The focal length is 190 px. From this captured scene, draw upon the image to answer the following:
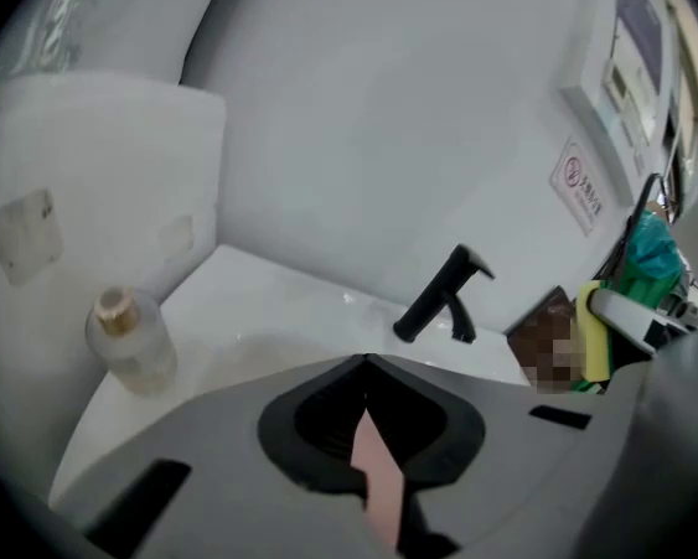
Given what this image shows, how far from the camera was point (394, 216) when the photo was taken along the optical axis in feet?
0.972

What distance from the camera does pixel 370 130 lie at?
0.224 meters

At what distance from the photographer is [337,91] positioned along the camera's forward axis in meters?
0.193

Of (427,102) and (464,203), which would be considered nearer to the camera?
(427,102)

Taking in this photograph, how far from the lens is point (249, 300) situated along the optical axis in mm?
264

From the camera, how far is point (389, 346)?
30.1cm

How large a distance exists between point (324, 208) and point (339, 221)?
0.032 metres

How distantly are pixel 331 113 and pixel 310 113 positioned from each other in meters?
0.031

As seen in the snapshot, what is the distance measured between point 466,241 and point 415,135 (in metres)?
0.210

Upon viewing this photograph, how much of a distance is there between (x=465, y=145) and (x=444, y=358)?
1.237 ft

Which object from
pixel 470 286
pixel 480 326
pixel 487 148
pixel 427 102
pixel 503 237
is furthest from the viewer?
pixel 480 326

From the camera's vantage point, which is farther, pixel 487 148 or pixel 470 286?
pixel 470 286

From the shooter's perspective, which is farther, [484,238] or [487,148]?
[484,238]

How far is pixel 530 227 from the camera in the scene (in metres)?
0.282

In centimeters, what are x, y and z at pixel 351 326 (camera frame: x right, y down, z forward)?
(0.4, 7.7, 30.2)

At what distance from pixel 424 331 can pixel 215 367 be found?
34.5 cm

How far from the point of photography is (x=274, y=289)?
29.3 cm

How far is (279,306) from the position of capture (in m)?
0.278

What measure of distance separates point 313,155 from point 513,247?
1.404ft

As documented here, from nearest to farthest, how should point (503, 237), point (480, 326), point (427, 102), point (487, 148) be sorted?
point (427, 102) < point (487, 148) < point (503, 237) < point (480, 326)

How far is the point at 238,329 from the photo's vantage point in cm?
23.1

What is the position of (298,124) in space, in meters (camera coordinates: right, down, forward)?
(-0.079, -0.227, 0.222)

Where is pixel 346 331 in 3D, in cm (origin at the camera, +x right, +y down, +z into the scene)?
(-0.4, 8.3, 29.3)
